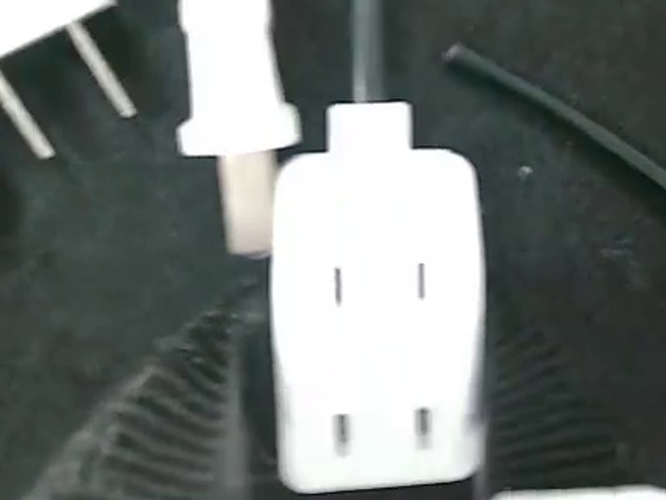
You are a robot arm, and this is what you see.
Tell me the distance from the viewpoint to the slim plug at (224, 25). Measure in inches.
It's roughly 3.7 in from the lens.
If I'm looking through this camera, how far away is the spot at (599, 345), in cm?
Roughly 12.4 cm.
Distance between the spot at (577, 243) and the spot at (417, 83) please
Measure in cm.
The distance is about 3.9 cm.
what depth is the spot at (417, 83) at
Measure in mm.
111 mm from the camera.
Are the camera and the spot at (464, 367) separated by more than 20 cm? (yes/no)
no
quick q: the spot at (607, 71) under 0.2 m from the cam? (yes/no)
yes
